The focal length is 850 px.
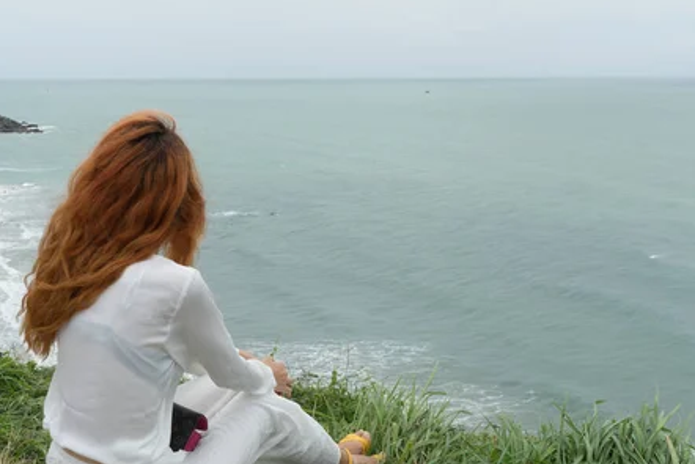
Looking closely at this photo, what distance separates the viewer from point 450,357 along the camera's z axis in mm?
18795

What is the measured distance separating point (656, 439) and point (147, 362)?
9.77ft

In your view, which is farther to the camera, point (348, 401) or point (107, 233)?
point (348, 401)

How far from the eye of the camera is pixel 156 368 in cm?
299

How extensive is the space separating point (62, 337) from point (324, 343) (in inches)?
643

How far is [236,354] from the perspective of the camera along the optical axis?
3.19 meters

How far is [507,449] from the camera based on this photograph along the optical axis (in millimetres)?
4748

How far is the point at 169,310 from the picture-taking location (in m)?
2.89

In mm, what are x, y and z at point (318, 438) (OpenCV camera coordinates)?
(-128, 905, 3727)

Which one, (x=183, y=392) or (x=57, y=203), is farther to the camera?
(x=183, y=392)

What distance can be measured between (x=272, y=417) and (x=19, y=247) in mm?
25833

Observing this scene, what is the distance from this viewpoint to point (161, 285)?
9.41ft

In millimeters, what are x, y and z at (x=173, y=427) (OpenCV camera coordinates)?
(-673, 755, 3271)

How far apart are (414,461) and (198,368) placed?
1586 millimetres

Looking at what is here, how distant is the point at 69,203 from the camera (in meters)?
2.99

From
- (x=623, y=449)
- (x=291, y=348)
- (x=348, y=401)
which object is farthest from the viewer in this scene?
(x=291, y=348)

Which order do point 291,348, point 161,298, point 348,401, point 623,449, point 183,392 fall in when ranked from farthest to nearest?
1. point 291,348
2. point 348,401
3. point 623,449
4. point 183,392
5. point 161,298

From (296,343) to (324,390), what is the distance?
40.2 ft

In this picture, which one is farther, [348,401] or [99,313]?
[348,401]

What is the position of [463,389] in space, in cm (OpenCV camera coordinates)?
(230, 313, 1698)

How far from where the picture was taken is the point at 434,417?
5.04m

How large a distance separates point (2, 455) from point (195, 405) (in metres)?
1.45

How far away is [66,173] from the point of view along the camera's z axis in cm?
4776
